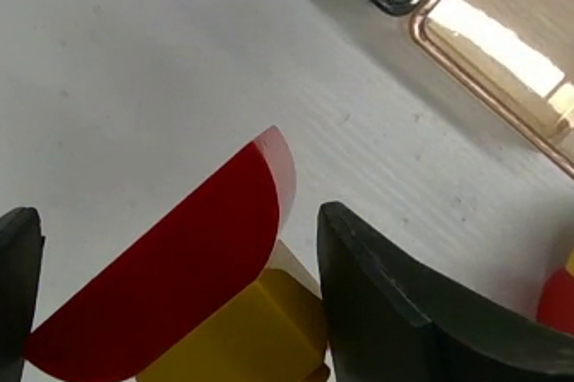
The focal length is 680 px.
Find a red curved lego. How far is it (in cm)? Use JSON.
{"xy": [209, 247], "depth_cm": 12.3}
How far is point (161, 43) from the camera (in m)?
0.262
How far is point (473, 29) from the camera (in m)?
0.241
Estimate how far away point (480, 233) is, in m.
0.251
